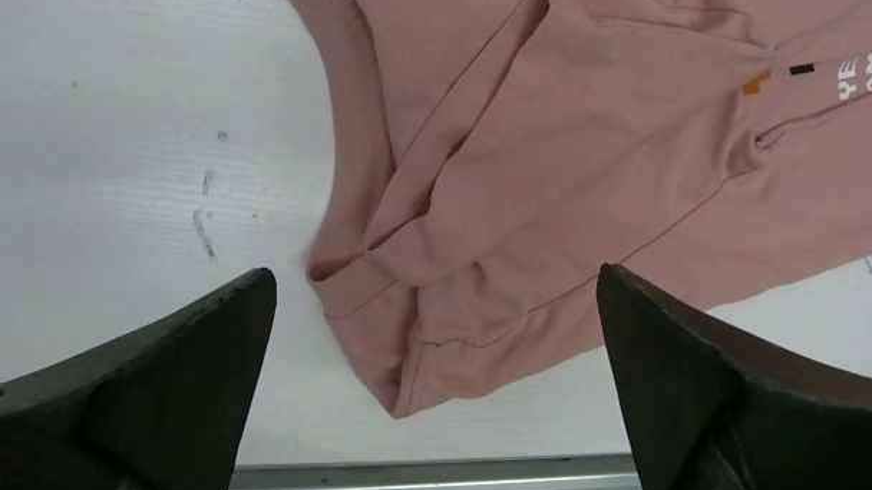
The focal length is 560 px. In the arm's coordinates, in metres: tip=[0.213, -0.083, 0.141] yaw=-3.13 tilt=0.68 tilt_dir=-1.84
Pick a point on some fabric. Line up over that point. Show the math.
Fabric: at (626, 47)
Where the gripper would land: (389, 180)
Gap right in the image ≈ 0.118 m
Gap up in the image ≈ 0.065 m
Image right, in the arm's axes = (cos(yaw), sin(yaw)) = (cos(-3.13), sin(-3.13)) = (-1.000, -0.012)
Image up, in the arm's axes = (-sin(yaw), cos(yaw)) = (0.012, -1.000)
Move = gap right × image right + gap up × image up = 0.118 × (-1.000, -0.012) + 0.065 × (0.012, -1.000) = (-0.117, -0.066) m
Goal = tip + move = (0.213, -0.083) + (-0.117, -0.066) = (0.096, -0.149) m
Length of the move = √((-0.117)² + (-0.066)²) = 0.134 m
Already lined up (within 0.02 m)? 0.134 ≥ 0.02, so no
